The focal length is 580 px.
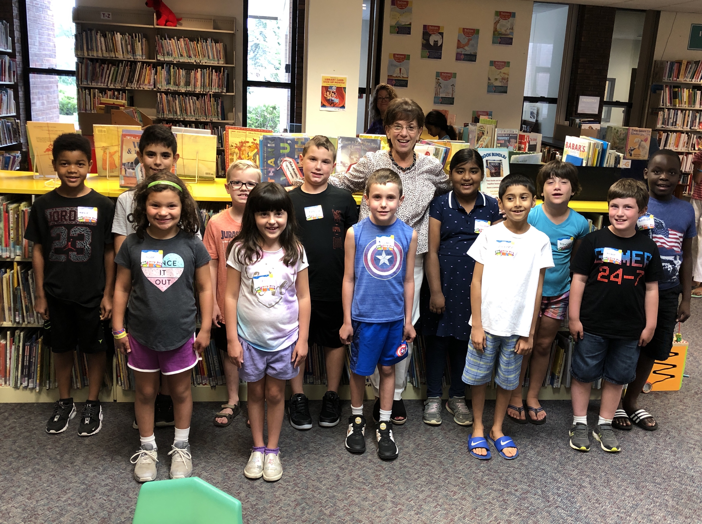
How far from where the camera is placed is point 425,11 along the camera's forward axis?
303 inches

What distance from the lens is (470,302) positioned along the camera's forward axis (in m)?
2.67

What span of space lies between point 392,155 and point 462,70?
19.1 ft

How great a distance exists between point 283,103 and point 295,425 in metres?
6.34

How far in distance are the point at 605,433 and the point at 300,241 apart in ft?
5.66

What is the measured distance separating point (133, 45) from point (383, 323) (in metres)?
6.04

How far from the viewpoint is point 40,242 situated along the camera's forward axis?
2.51 metres

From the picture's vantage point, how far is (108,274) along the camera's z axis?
8.39 feet

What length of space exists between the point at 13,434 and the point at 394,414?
5.76ft

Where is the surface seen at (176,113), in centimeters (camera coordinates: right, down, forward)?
(-219, -186, 727)

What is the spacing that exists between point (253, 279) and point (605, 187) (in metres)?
2.18

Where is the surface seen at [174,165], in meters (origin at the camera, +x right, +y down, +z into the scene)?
(-0.89, -0.49, 2.92)

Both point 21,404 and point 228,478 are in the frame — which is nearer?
point 228,478

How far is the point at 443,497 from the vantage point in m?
2.31

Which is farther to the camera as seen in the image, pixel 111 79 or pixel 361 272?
pixel 111 79

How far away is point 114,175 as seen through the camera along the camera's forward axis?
308 centimetres

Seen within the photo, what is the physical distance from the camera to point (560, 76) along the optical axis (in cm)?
945

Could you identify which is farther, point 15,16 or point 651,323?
point 15,16

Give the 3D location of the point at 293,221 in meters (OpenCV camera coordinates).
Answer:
(-0.23, -0.16, 2.31)

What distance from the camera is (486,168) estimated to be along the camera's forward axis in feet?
10.2

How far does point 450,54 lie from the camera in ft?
25.9

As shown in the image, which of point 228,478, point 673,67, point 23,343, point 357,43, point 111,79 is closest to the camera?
point 228,478

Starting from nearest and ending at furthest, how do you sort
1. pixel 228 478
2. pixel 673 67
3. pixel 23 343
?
pixel 228 478
pixel 23 343
pixel 673 67
